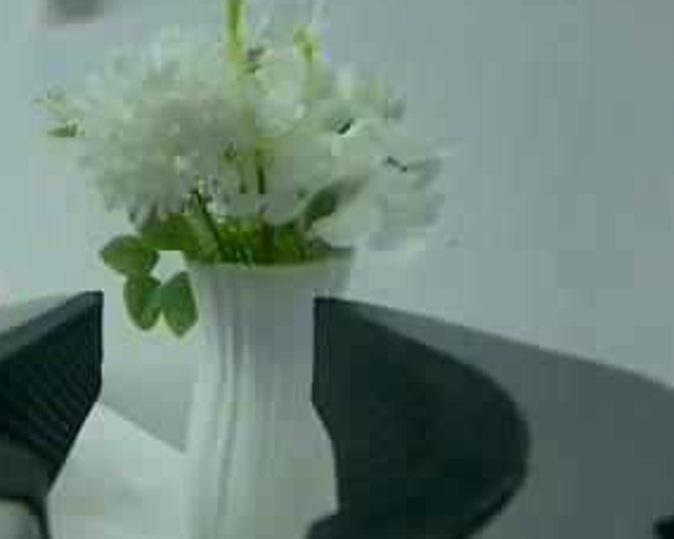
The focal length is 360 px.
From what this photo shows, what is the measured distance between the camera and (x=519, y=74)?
1.079ft

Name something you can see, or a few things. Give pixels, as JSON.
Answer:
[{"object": "ribbed white vase", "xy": [254, 443]}]

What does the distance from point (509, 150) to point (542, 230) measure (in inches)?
3.47

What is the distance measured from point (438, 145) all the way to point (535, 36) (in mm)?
160

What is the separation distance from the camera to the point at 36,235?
0.353 m

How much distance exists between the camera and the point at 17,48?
0.901 ft

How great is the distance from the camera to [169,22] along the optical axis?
0.935 ft

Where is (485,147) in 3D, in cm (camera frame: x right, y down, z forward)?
(15.0, -10.8, 34.6)

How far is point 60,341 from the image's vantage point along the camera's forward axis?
0.068 metres

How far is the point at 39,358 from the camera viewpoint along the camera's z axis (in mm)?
59

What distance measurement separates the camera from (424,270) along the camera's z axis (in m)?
0.374

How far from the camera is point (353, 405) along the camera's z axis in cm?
9.6

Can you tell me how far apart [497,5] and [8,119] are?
0.611 meters

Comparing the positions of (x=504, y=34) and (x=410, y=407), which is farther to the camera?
(x=504, y=34)

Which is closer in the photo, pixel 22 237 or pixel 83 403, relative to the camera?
pixel 83 403

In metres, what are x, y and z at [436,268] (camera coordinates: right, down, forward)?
(0.096, 0.001, 0.374)

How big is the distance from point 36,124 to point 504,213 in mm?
544
